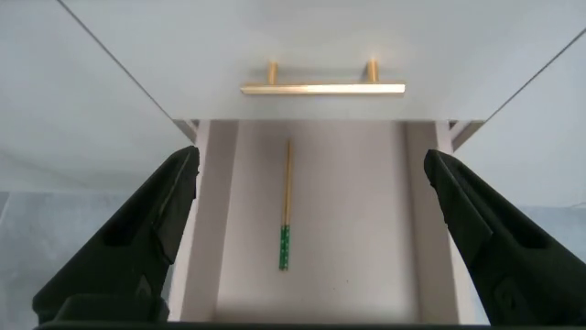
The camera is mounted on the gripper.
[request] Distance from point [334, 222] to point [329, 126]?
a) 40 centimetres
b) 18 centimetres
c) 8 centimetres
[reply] b) 18 centimetres
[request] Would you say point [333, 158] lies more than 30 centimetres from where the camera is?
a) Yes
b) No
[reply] a) Yes
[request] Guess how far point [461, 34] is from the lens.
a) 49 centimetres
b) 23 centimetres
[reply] b) 23 centimetres
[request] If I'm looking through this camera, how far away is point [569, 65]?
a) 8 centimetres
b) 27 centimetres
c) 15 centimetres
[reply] b) 27 centimetres
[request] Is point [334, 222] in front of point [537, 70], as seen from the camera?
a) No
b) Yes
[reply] a) No
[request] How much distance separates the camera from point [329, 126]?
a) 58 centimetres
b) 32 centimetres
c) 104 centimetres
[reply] a) 58 centimetres
